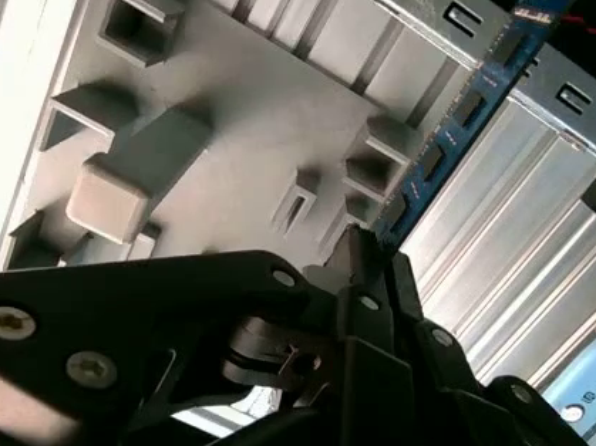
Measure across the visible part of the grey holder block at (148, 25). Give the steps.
True size: about 3.8 cm
Edges: (106, 14), (175, 32)
Apparent size = sqrt((175 - 106)^2 + (32 - 14)^2) = 71 px
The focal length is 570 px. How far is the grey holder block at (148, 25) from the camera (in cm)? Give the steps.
Depth = focal length * true size / apparent size = 570 * 3.8 / 71 = 30.5 cm
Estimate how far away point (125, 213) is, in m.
0.226
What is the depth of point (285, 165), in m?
0.355
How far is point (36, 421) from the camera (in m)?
0.070
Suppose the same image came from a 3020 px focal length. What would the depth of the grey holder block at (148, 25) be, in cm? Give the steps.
Depth = focal length * true size / apparent size = 3020 * 3.8 / 71 = 161.6 cm
